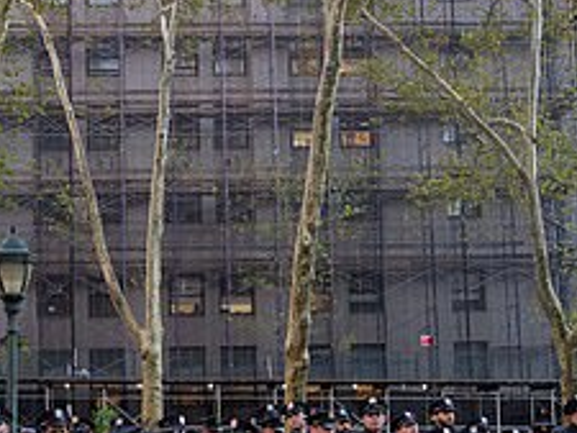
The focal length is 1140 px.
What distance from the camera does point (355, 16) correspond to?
1120 inches

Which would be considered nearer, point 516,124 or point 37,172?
point 516,124

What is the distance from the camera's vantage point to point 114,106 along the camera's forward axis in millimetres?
35201

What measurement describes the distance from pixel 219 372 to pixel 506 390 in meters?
9.13

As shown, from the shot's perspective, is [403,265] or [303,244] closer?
[303,244]

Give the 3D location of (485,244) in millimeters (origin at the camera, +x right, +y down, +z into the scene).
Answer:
(6274, 941, 37218)

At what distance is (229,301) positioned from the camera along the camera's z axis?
35.6 metres

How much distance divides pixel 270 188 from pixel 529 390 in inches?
408

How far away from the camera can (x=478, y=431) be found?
11.4 meters

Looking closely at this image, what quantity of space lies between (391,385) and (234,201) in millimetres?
7633

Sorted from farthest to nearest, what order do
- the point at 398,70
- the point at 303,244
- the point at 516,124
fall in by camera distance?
the point at 398,70
the point at 516,124
the point at 303,244

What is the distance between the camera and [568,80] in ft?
118

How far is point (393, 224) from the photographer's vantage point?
122 ft

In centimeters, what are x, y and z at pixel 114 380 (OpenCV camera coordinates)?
(-539, 508, 3464)

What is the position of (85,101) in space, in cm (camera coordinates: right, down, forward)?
(-630, -357, 3519)

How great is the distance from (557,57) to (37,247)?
56.7 feet

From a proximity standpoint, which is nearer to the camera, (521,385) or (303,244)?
(303,244)

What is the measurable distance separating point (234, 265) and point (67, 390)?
259 inches

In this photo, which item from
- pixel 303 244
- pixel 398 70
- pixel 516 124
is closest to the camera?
pixel 303 244

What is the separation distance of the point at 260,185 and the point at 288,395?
805 inches

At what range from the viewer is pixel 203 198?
3636cm

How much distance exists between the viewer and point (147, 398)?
22.3 meters

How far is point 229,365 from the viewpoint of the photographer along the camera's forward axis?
3572 centimetres
